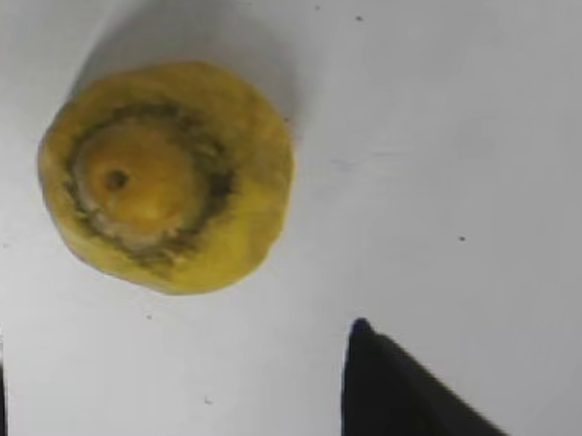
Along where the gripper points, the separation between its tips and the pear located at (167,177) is 0.076 m.
